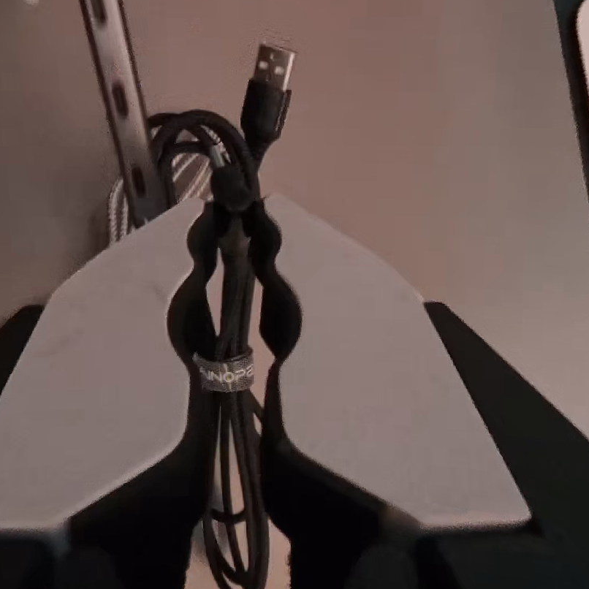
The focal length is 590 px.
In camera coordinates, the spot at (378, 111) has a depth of 12.8in.
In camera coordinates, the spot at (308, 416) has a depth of 3.1in.
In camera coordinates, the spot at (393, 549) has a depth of 2.6in.
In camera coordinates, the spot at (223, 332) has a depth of 6.1in.
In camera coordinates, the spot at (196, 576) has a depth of 10.7in.
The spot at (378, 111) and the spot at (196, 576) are 9.9in apart.
